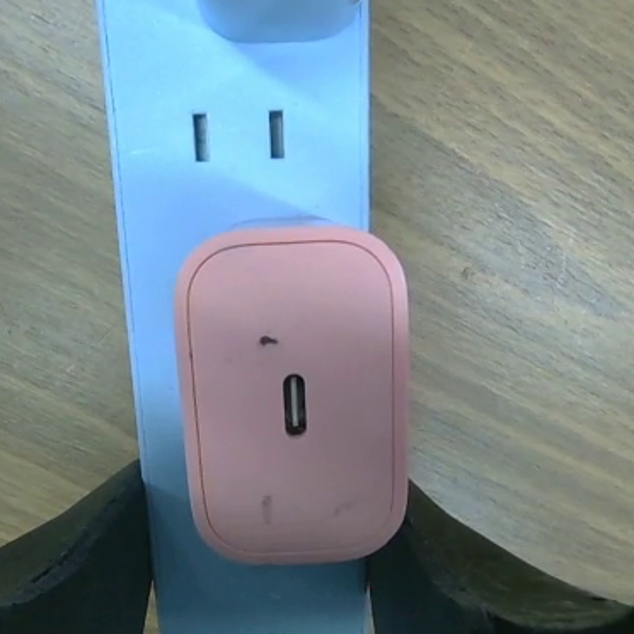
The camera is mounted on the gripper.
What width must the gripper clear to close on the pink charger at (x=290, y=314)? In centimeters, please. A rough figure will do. 3
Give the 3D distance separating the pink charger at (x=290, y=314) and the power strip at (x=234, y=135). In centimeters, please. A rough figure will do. 4
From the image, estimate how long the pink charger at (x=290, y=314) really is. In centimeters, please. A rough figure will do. 5
